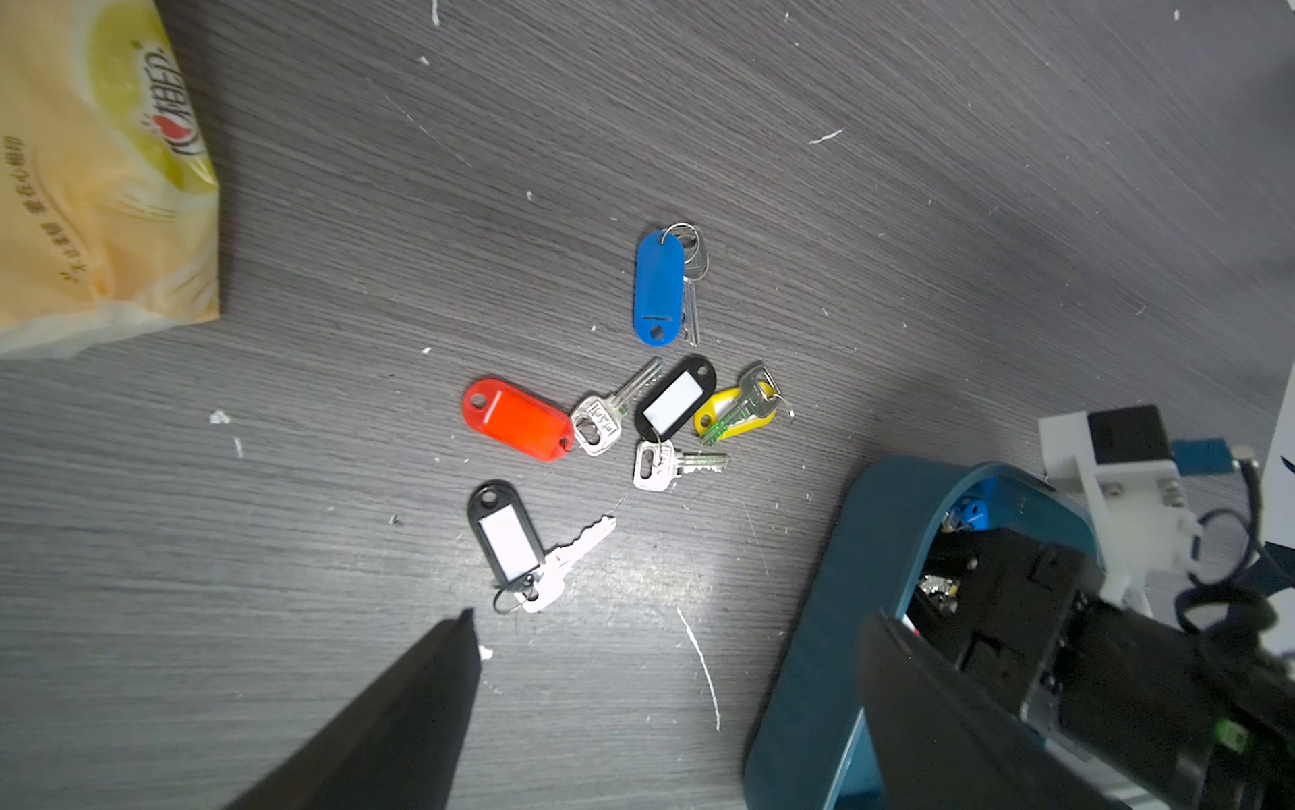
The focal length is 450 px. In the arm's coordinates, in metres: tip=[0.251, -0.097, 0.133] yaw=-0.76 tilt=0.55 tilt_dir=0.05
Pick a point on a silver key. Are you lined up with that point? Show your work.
Silver key: at (595, 417)
Spot straight below the gripper: (554, 488)
Error right in the picture ≈ 0.019 m
Error up in the picture ≈ 0.029 m
Picture right, in the arm's axes = (cos(yaw), sin(yaw)) = (cos(-0.76), sin(-0.76)) = (0.725, -0.689)
Picture up, in the arm's axes = (-sin(yaw), cos(yaw)) = (0.689, 0.725)
Move = error right × picture right + error up × picture up = 0.019 × (0.725, -0.689) + 0.029 × (0.689, 0.725) = (0.034, 0.008) m
Target = tip + move = (0.251, -0.097) + (0.034, 0.008) = (0.285, -0.089) m
Distance to move = √(0.034² + 0.008²) = 0.035 m
Lined up (within 0.02 m)? 0.035 ≥ 0.02, so no
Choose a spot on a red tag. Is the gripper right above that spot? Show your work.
Red tag: at (506, 414)
Spot straight below the gripper: (554, 488)
Error right in the picture ≈ -0.021 m
Error up in the picture ≈ 0.034 m
Picture right, in the arm's axes = (cos(yaw), sin(yaw)) = (cos(-0.76), sin(-0.76)) = (0.725, -0.689)
Picture up, in the arm's axes = (-sin(yaw), cos(yaw)) = (0.689, 0.725)
Move = error right × picture right + error up × picture up = -0.021 × (0.725, -0.689) + 0.034 × (0.689, 0.725) = (0.008, 0.039) m
Target = tip + move = (0.251, -0.097) + (0.008, 0.039) = (0.259, -0.058) m
Distance to move = √(0.008² + 0.039²) = 0.040 m
Lined up (within 0.02 m)? 0.040 ≥ 0.02, so no
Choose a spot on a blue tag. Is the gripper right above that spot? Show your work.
Blue tag: at (658, 277)
Spot straight below the gripper: (554, 488)
Error right in the picture ≈ 0.047 m
Error up in the picture ≈ 0.090 m
Picture right, in the arm's axes = (cos(yaw), sin(yaw)) = (cos(-0.76), sin(-0.76)) = (0.725, -0.689)
Picture up, in the arm's axes = (-sin(yaw), cos(yaw)) = (0.689, 0.725)
Move = error right × picture right + error up × picture up = 0.047 × (0.725, -0.689) + 0.090 × (0.689, 0.725) = (0.096, 0.033) m
Target = tip + move = (0.251, -0.097) + (0.096, 0.033) = (0.347, -0.064) m
Distance to move = √(0.096² + 0.033²) = 0.102 m
Lined up (within 0.02 m)? 0.102 ≥ 0.02, so no
